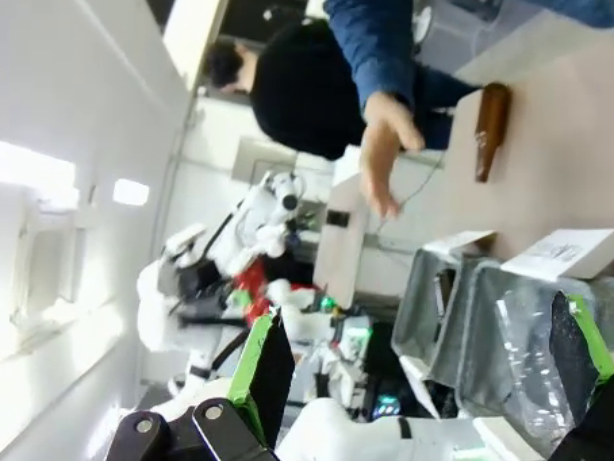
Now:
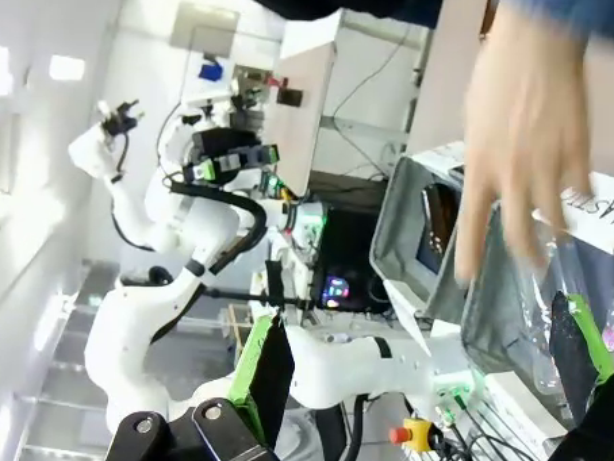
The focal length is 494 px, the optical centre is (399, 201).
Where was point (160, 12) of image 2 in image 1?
[222, 145]
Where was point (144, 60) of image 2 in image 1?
[205, 191]
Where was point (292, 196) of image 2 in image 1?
[341, 311]
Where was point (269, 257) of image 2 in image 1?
[320, 371]
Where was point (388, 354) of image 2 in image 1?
[409, 435]
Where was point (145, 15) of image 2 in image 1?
[207, 148]
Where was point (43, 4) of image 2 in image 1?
[109, 129]
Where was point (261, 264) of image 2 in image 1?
[312, 378]
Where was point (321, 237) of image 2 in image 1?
[366, 348]
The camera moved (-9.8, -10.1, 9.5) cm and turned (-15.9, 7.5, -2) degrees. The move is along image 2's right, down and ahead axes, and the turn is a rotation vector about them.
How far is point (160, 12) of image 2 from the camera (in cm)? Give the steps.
Match in image 1: (222, 145)
Lens distortion: too large to triangulate
Estimated depth: about 459.8 cm
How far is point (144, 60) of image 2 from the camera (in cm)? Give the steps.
Match in image 1: (205, 191)
Lens distortion: too large to triangulate
Estimated depth: about 463.2 cm
